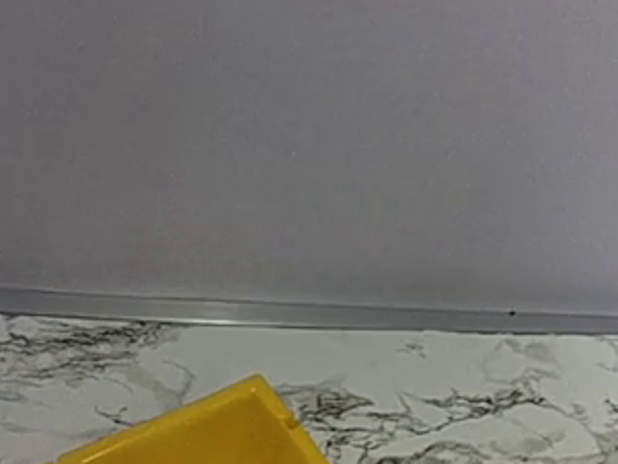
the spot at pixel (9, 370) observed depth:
41.6 centimeters
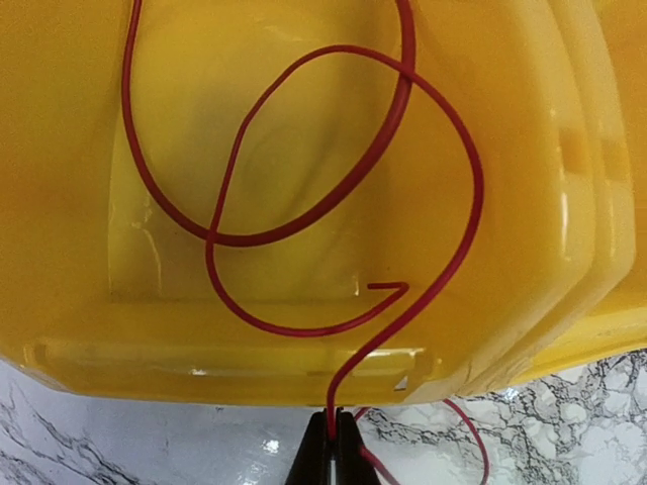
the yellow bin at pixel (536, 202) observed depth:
4.2 centimeters
